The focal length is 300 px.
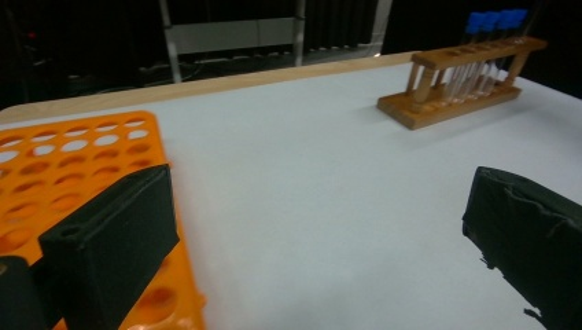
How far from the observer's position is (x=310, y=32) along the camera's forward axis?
7.659 feet

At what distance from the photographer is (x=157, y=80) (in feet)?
6.237

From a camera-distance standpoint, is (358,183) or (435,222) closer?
(435,222)

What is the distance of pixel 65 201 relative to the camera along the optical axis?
187 mm

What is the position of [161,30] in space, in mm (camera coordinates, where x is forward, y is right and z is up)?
(1923, -842, 875)

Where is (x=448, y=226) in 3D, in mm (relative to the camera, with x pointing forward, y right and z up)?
(252, 133, -51)

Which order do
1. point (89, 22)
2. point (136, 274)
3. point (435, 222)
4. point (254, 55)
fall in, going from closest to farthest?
point (136, 274), point (435, 222), point (89, 22), point (254, 55)

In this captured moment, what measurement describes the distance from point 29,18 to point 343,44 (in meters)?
2.081

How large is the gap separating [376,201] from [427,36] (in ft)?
4.294

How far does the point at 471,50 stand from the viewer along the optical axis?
0.365 meters

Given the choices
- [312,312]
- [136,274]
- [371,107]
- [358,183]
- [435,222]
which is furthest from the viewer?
[371,107]

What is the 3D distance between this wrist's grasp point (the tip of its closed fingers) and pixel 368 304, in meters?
0.123

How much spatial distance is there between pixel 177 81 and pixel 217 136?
1488 millimetres

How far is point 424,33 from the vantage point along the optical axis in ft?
4.331

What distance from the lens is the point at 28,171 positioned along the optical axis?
0.687ft

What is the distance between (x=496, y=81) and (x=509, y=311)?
40.8 centimetres

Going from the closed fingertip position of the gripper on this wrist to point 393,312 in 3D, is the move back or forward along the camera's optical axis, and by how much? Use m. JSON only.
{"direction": "forward", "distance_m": 0.077}

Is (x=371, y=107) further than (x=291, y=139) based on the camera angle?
Yes

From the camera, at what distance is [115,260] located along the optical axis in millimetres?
63

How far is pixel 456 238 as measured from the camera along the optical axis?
24.2 centimetres

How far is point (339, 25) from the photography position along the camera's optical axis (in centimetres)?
242.2

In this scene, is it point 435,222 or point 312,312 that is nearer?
point 312,312

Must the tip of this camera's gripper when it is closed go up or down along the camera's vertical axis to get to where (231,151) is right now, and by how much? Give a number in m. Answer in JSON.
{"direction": "up", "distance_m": 0.022}

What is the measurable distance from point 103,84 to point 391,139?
6.313ft

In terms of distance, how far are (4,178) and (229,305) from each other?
0.574 ft

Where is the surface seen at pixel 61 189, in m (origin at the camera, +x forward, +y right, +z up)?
(0.195, -0.152, -0.015)

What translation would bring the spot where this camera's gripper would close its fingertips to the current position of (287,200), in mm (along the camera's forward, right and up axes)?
(152, -13, -23)
